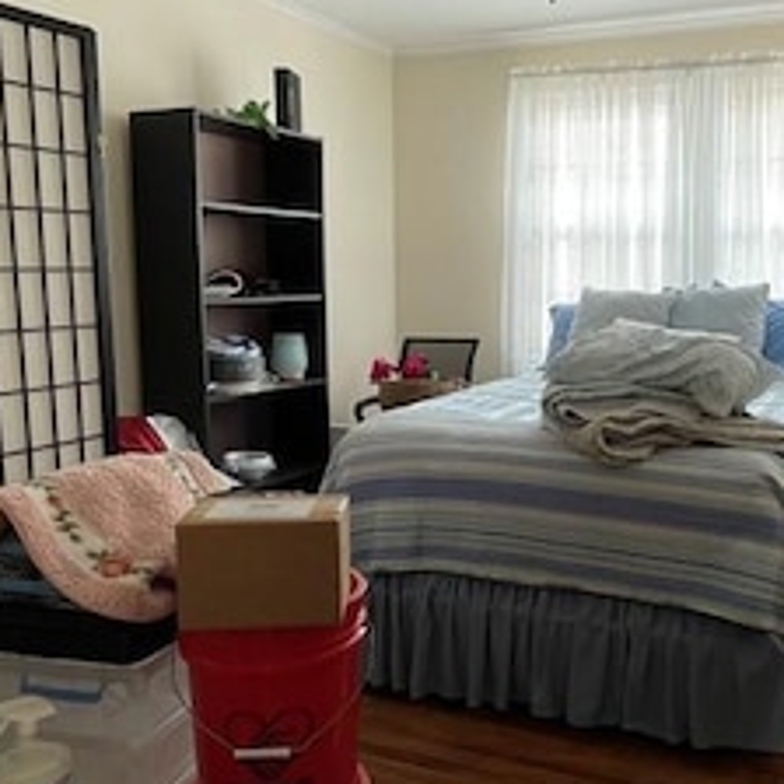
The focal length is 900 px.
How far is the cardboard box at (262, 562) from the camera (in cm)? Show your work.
Edge pixels: (174, 562), (352, 562)
True span ≈ 26.7 cm
Apparent span = 352 - 174 = 178 px
Depth = focal length * true span / apparent span = 900 * 26.7 / 178 = 135.0 cm
